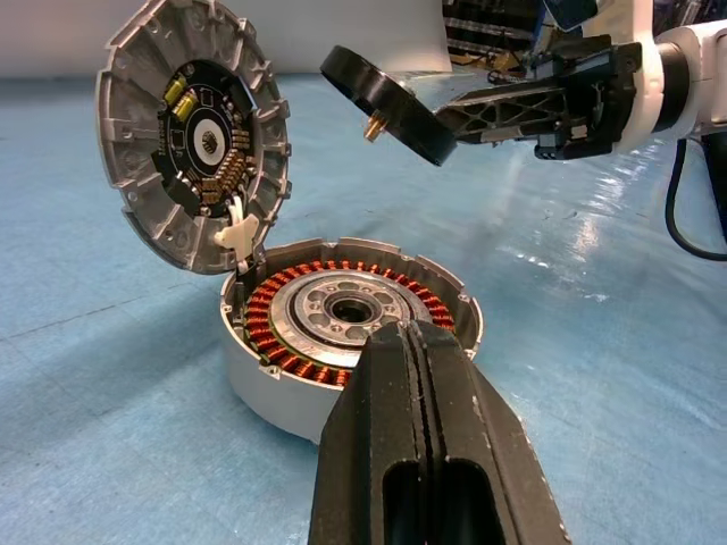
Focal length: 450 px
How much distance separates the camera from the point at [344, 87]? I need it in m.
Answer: 0.199 m
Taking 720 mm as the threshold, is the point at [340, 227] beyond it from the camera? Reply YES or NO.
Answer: NO
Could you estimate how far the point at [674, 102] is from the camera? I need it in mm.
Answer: 223 mm
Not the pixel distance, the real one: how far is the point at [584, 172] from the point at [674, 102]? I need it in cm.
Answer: 27.7 cm
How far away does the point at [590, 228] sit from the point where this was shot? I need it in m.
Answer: 0.346 m
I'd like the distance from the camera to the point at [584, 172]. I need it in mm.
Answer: 486 mm
